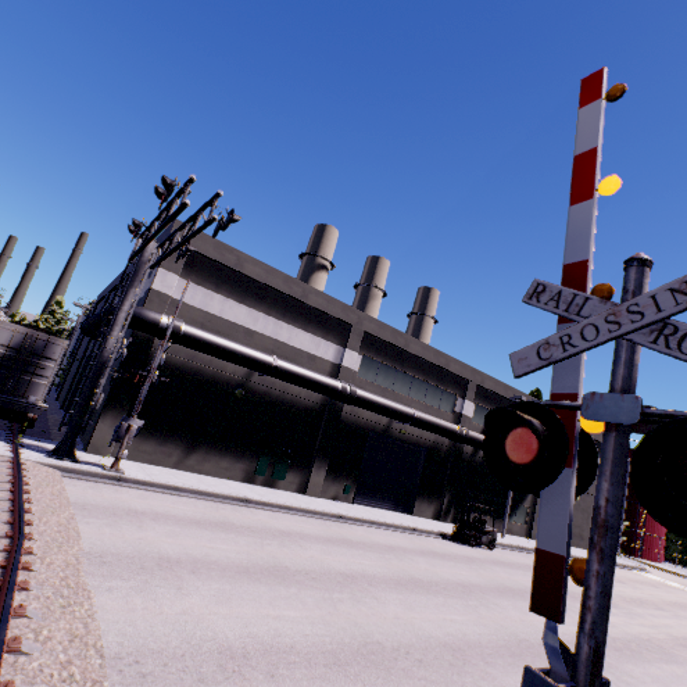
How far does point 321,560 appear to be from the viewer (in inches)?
519

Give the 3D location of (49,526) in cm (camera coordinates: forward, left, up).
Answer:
(939, 620, -387)

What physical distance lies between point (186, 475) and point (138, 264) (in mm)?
9388

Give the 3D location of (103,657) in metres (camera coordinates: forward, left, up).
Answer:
(5.67, 3.04, -3.98)

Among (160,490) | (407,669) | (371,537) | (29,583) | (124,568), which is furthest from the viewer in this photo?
(371,537)

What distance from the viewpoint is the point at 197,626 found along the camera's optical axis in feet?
23.5

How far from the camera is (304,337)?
24713mm

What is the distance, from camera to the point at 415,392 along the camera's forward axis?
2961cm

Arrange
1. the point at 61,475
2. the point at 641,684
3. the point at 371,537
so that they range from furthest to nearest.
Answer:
the point at 371,537
the point at 61,475
the point at 641,684

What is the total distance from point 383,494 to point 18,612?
78.7ft

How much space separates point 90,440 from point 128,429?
3318 mm

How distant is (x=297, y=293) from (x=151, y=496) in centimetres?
1266

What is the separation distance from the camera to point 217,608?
7999 mm

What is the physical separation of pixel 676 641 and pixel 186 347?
21.8 metres

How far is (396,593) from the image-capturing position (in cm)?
1197

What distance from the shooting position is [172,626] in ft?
22.7

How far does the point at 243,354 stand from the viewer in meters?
21.1

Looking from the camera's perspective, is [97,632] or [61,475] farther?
[61,475]

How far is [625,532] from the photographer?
52351mm

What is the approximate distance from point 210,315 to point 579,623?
2057cm

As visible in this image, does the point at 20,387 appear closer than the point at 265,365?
Yes

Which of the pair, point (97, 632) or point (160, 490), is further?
point (160, 490)

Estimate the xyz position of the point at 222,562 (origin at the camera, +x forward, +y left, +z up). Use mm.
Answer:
(10510, 2846, -5171)
